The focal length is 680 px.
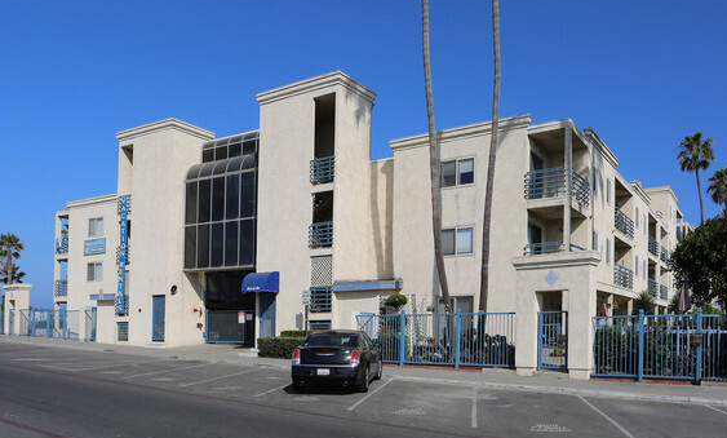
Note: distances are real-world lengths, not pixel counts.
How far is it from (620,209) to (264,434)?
33.5 metres

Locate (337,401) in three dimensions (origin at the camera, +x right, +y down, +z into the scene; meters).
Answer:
(-0.59, 4.17, 15.60)

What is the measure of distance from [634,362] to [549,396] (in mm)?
3729

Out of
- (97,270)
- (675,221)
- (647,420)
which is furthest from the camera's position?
(675,221)

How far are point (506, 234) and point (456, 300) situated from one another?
358 centimetres

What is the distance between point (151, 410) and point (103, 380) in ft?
22.3

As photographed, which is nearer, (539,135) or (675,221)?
(539,135)

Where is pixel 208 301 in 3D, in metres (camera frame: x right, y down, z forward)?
(-8.70, 4.64, 38.28)

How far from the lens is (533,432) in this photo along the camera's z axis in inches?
467

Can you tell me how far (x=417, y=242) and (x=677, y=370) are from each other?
13.8 meters

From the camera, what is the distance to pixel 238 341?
119ft

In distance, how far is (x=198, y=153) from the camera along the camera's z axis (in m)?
38.7

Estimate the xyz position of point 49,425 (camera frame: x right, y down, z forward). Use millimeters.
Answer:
(-5340, 3516, 11630)

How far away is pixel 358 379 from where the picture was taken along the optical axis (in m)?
16.4

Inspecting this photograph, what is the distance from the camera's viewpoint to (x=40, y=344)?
37259mm

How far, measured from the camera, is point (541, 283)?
20478mm

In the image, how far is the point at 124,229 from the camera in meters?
39.6

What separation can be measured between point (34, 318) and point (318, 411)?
40.9 metres

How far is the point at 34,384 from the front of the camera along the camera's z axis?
1779 cm

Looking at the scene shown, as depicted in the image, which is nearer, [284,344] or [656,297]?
[284,344]

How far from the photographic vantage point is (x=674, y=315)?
18.0 meters

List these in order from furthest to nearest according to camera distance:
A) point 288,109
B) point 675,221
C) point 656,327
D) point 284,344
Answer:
1. point 675,221
2. point 288,109
3. point 284,344
4. point 656,327
